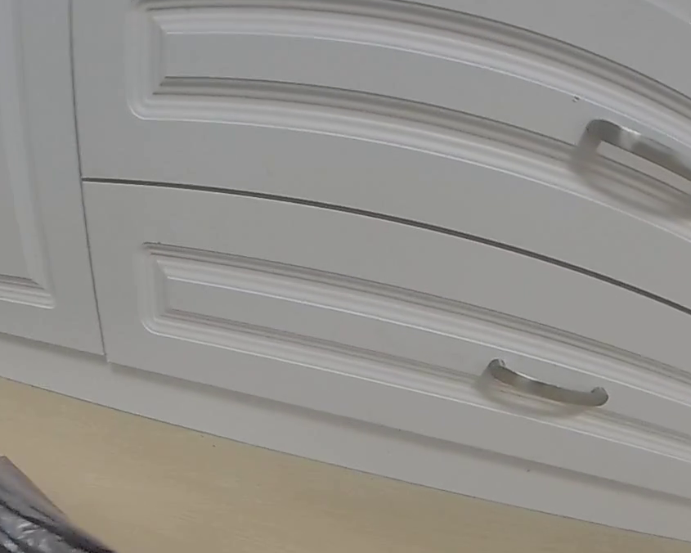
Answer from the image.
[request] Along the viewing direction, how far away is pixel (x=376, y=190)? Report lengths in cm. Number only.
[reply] 29.5
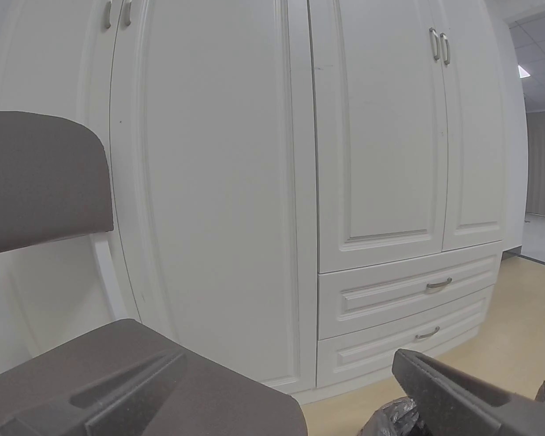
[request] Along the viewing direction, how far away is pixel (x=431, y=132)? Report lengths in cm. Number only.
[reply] 49.9
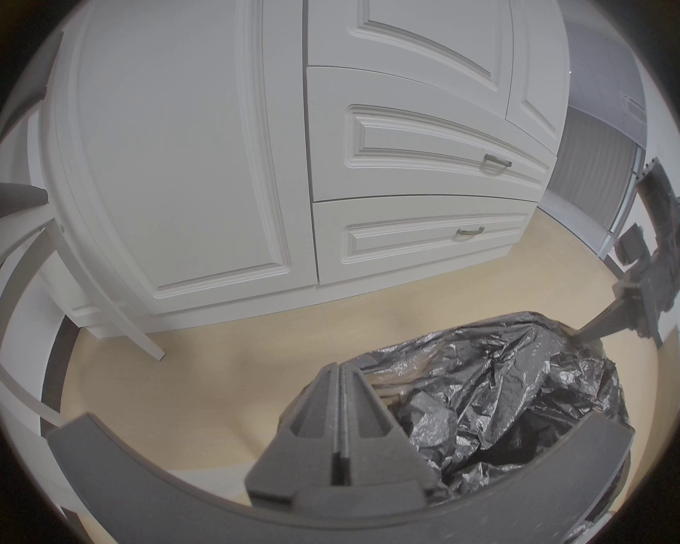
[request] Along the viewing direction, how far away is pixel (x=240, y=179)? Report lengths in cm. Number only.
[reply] 20.9
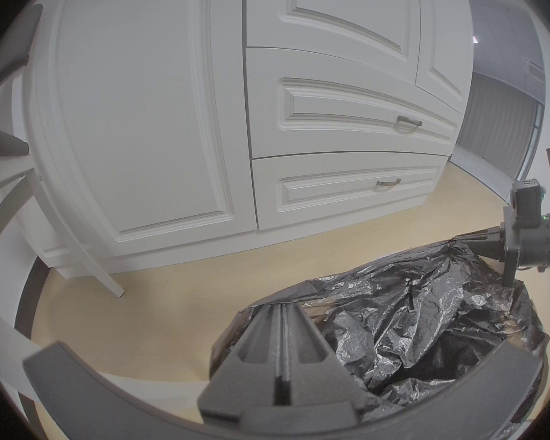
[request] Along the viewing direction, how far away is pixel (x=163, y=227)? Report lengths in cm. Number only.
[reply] 32.0
